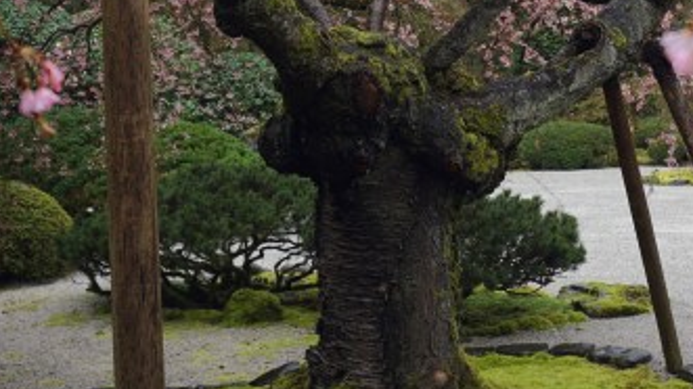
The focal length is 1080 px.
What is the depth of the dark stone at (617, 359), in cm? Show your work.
Opposite edges: (590, 355), (653, 361)
True span: about 38.0 cm
Span in pixels = sqrt((653 - 590)^2 + (361 - 355)^2) = 63 px
Depth = focal length * true span / span in pixels = 1080 * 38.0 / 63 = 651.4 cm
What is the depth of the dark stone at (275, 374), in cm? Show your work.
Opposite edges: (251, 387), (300, 361)
True span: about 31.5 cm
Span in pixels = sqrt((300 - 251)^2 + (387 - 361)^2) = 55 px
Depth = focal length * true span / span in pixels = 1080 * 31.5 / 55 = 618.5 cm
